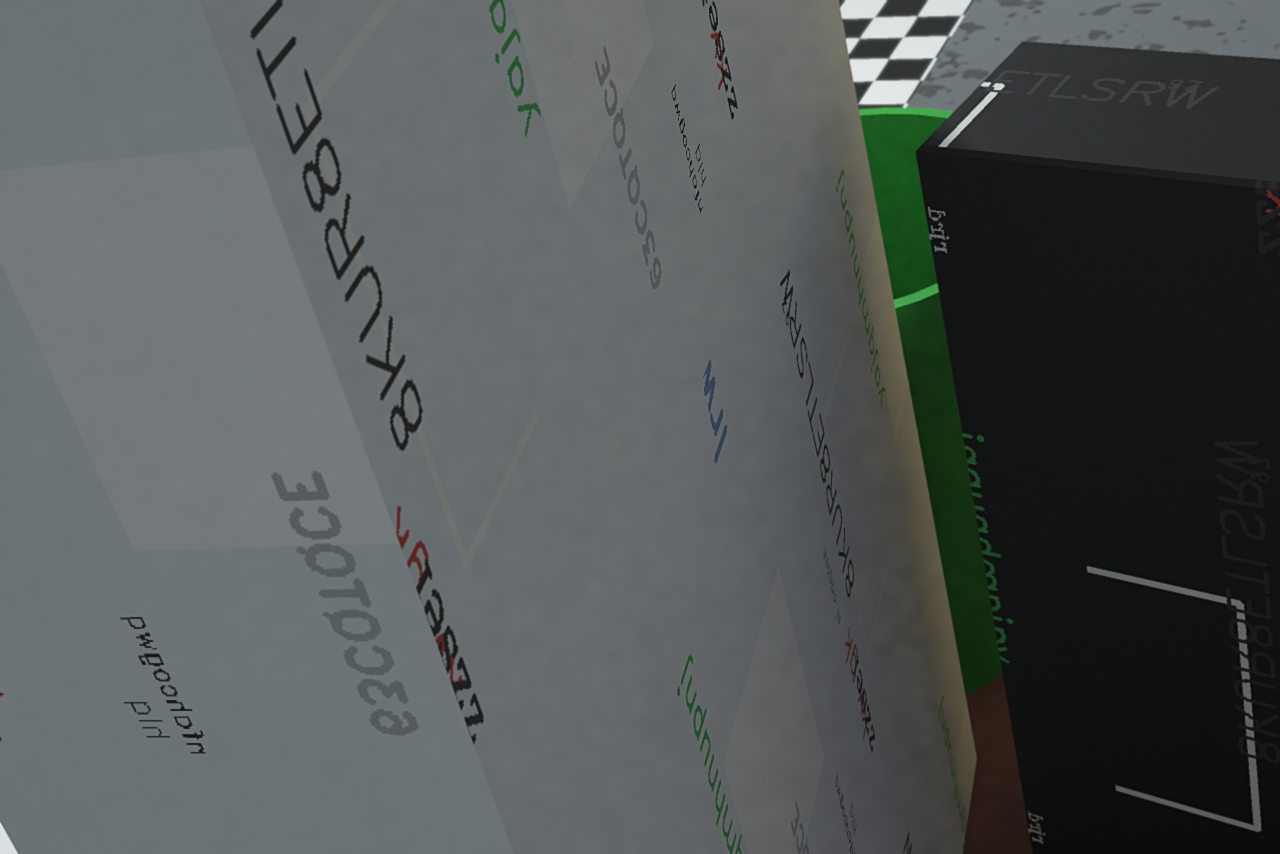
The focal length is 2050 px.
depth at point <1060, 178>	11.8 inches.
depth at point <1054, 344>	12.6 inches.
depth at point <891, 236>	18.6 inches.
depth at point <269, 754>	7.7 inches.
